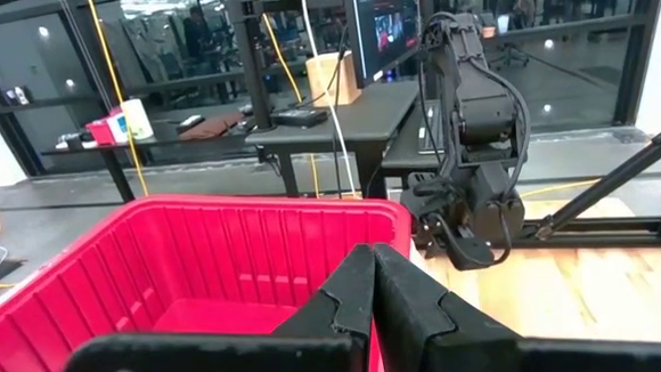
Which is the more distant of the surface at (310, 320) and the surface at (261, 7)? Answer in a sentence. The more distant is the surface at (261, 7).
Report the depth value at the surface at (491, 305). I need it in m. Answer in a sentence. It's 0.580 metres away.
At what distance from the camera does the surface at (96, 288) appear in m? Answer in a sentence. It's 0.505 metres away.
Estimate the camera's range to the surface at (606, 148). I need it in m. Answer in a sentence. Its depth is about 2.895 metres.
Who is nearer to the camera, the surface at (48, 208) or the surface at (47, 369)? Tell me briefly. Looks like the surface at (47, 369).
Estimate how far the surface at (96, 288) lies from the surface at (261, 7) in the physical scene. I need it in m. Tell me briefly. Estimated: 0.868 metres.
